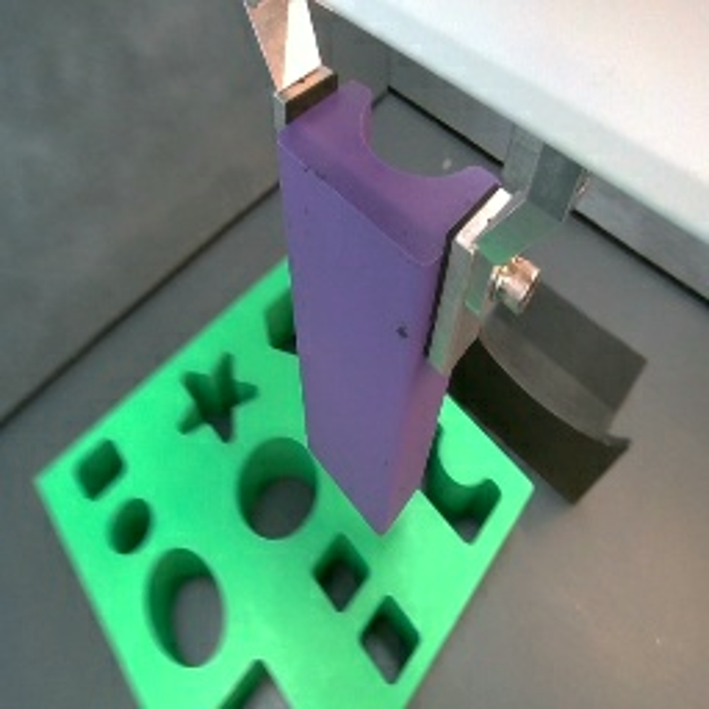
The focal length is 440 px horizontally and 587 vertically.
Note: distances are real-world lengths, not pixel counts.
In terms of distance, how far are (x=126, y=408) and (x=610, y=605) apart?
349 mm

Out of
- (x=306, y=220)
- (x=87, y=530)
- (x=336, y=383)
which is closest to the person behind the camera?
(x=306, y=220)

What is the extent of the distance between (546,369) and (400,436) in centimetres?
25.6

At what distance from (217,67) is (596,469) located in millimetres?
421

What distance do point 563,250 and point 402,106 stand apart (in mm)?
240

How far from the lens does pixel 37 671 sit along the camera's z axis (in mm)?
271

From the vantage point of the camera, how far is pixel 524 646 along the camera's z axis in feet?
0.931

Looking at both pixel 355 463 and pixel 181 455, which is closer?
pixel 355 463

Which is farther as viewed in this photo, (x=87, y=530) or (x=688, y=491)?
(x=688, y=491)

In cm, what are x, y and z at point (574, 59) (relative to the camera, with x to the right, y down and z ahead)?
(3.5, -3.4, 6.6)

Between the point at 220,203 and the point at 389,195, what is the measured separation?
349 mm

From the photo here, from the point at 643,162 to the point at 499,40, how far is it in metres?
0.026

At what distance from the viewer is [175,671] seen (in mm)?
230

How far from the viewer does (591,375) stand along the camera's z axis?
361 millimetres

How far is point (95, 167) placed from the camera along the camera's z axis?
1.207 feet

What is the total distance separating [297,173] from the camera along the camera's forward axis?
13.7cm

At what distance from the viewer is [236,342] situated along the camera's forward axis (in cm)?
32.3

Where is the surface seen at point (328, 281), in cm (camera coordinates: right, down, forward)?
(-0.6, -2.0, 15.2)

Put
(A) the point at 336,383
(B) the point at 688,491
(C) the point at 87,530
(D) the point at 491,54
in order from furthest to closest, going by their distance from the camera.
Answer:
(B) the point at 688,491, (C) the point at 87,530, (A) the point at 336,383, (D) the point at 491,54

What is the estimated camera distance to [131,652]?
23.3 cm

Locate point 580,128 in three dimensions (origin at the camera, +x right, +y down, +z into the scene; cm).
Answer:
(3.6, -2.6, 6.6)

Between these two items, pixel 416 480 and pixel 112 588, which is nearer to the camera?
pixel 416 480

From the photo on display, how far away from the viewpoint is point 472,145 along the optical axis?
51.1 centimetres
